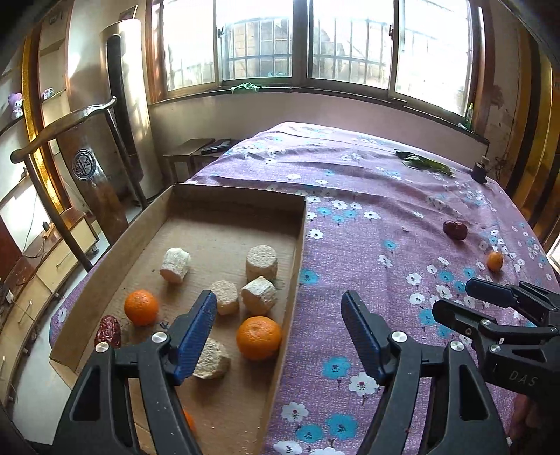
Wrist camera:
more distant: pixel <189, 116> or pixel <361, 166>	Pixel <189, 116>.
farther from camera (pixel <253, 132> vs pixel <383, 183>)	Pixel <253, 132>.
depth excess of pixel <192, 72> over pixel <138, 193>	663mm.
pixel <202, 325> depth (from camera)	91mm.
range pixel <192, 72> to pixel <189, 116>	496mm.
